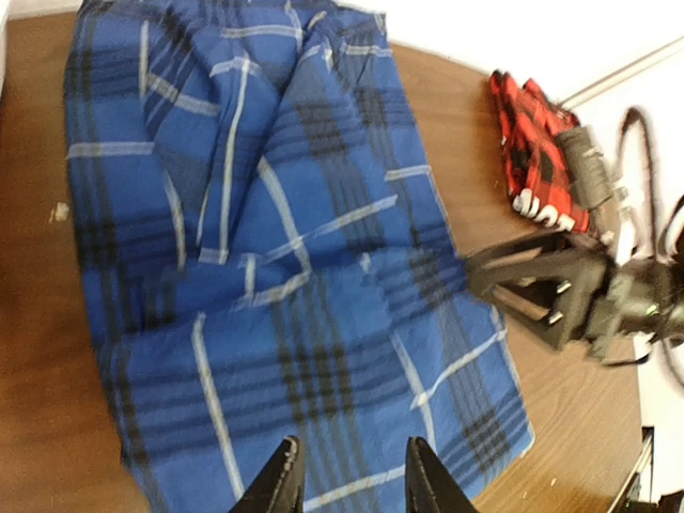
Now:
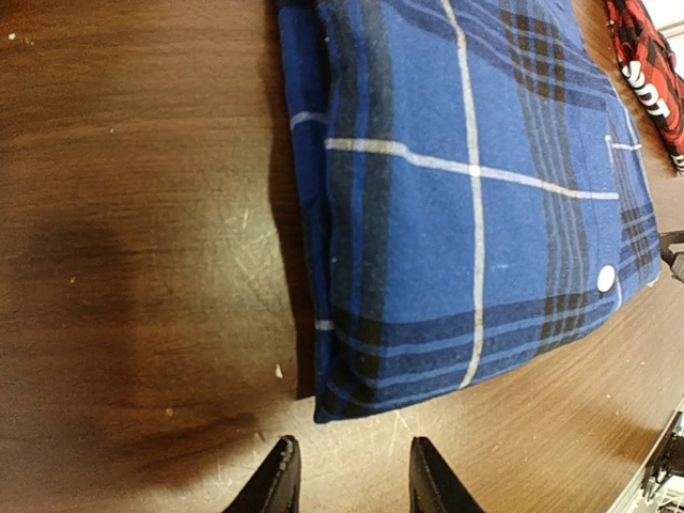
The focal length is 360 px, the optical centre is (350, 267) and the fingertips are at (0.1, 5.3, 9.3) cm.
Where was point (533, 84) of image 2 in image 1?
[318, 410]
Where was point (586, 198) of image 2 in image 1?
[380, 483]
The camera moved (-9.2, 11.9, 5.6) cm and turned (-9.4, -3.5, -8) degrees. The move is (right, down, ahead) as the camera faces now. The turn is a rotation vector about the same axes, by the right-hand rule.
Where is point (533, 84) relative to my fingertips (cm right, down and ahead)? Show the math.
Same point in image 1: (318, 410)
Lens distortion: too large to triangulate
Estimated depth ~ 12.8 cm
Right of the camera ~ 7.9 cm
Down from the camera ~ -7.9 cm
From the fingertips = (right, down, depth) - fingertips = (7.9, -7.9, 12.8) - (0.1, 5.3, 9.3) = (7.8, -13.2, 3.5) cm
Is that point where the fingertips would close? no
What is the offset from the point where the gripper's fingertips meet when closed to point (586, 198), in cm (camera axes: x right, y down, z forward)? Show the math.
Same point in image 1: (380, 483)
Lens distortion: too large to triangulate
Estimated depth ~ 13.6 cm
Right of the camera ~ 10.5 cm
Down from the camera ~ -3.1 cm
From the fingertips = (right, down, depth) - fingertips = (10.5, -3.1, 13.6) - (0.1, 5.3, 9.3) = (10.4, -8.4, 4.3) cm
Is that point where the fingertips would close? no
